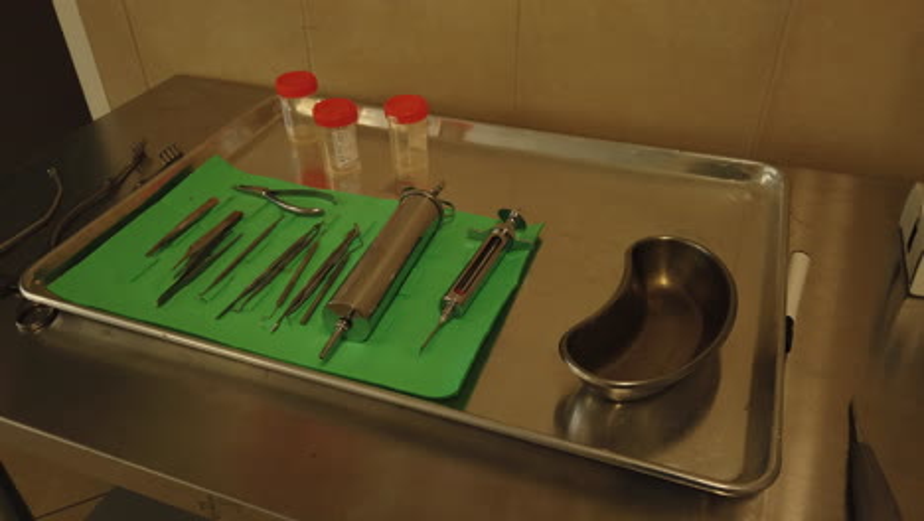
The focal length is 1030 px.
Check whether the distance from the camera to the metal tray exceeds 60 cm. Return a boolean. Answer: true
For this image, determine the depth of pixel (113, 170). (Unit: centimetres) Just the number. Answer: 109.4
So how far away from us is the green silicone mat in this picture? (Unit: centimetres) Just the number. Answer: 83.6
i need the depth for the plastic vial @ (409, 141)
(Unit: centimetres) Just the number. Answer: 107.9
